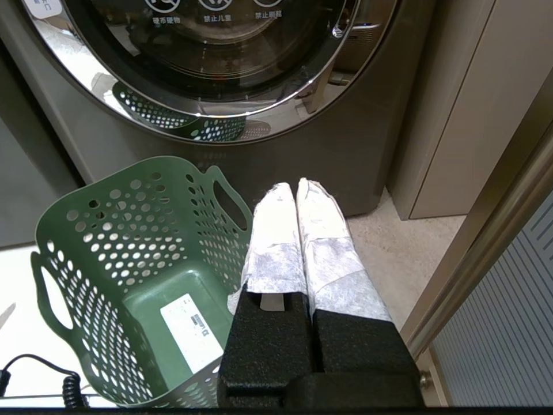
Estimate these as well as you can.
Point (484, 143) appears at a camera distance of 28.6 inches.
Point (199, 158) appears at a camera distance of 27.7 inches.
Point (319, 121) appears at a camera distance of 26.2 inches.
